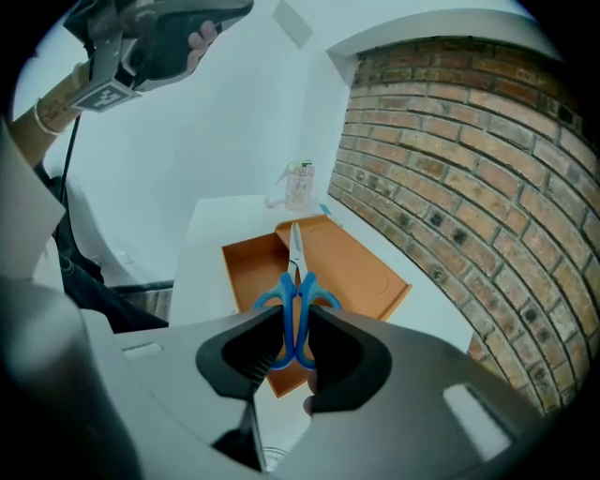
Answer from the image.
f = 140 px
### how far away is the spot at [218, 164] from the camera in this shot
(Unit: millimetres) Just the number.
519

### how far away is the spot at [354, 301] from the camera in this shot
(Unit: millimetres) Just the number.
183

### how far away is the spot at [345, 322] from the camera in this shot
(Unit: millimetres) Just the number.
74

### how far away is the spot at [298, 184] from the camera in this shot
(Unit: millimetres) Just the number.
447

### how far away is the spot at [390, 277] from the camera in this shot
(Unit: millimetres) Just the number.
215

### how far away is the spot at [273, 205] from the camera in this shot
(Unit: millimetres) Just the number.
506

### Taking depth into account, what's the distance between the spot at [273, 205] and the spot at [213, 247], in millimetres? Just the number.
267

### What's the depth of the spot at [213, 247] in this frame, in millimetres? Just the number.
307

